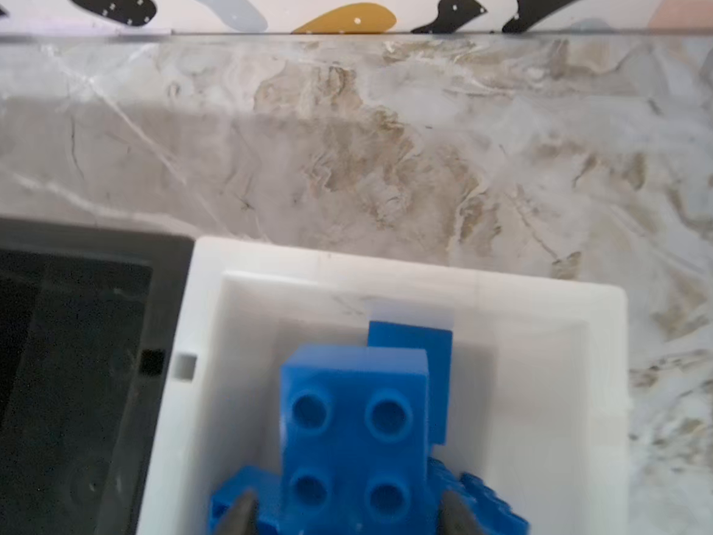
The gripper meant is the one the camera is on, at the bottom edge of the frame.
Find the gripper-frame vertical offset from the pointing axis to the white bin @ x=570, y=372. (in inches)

Up: 0.6 inches.

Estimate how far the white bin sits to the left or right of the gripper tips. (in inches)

Right: 2.5 inches.

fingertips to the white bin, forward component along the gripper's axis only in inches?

1.2 inches.

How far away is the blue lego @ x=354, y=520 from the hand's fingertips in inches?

0.5 inches.

